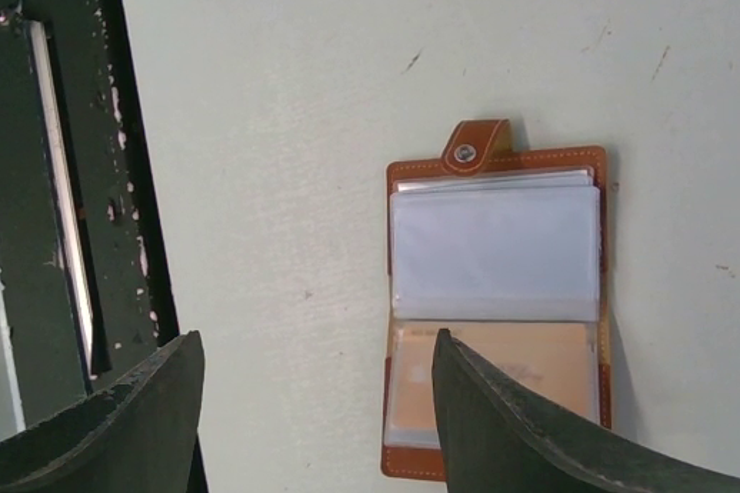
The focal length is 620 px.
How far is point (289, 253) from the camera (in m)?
0.34
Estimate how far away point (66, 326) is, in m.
0.40
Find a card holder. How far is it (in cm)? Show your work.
Position in the image: (496, 206)
Endpoints: (390, 300), (606, 300)
Size in the image = 606 - 390 = 216 px
Real size ≈ 10.0 cm
Distance = focal length · real size / size in the image = 620 · 10.0 / 216 = 28.7 cm
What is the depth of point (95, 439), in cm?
8.4
